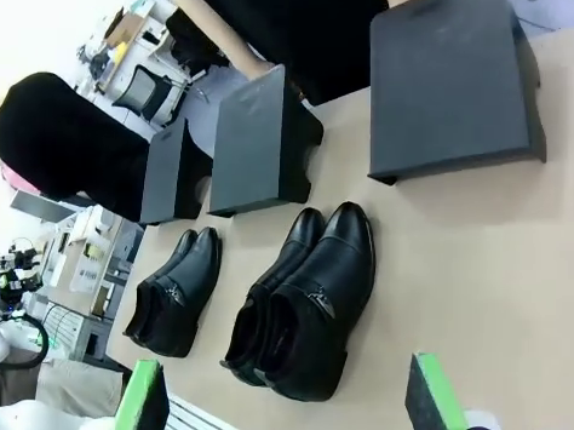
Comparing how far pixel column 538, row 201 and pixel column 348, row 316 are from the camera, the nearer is pixel column 538, row 201.
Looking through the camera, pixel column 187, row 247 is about 91.8cm away.
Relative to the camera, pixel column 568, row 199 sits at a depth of 39.5cm.
